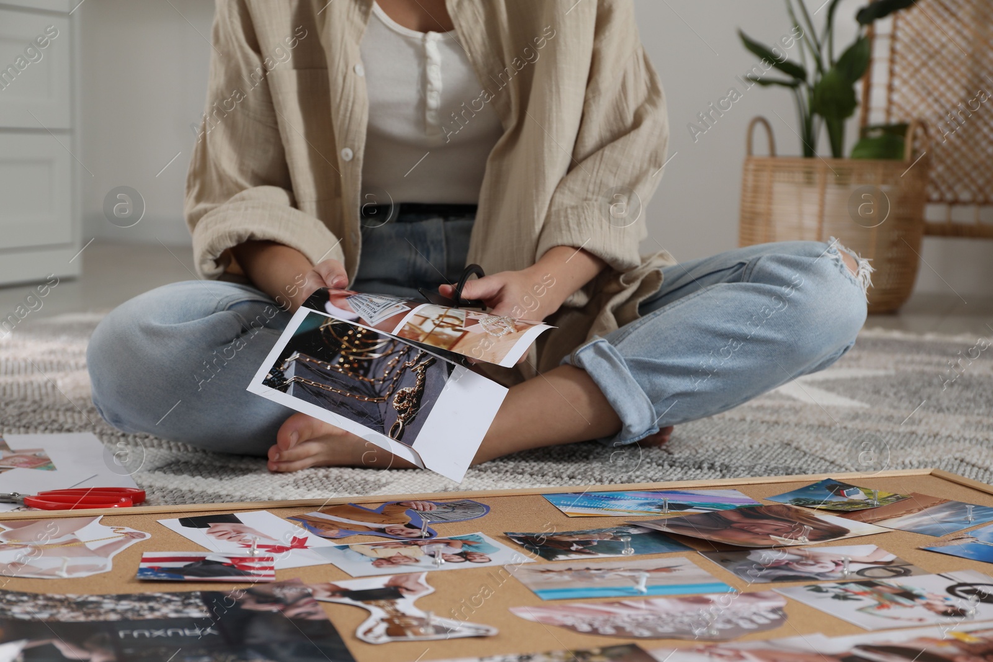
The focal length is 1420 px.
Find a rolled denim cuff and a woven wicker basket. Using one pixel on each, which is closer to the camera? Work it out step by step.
Rolled denim cuff: at (617, 390), depth ~ 128.9 cm
Woven wicker basket: at (842, 208), depth ~ 264.1 cm
Compare the depths: 128.9 < 264.1
Closer to the camera: rolled denim cuff
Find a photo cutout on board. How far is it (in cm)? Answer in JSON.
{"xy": [668, 617], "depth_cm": 92.9}
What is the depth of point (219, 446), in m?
1.33
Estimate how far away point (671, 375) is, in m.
1.30
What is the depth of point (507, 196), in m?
1.38
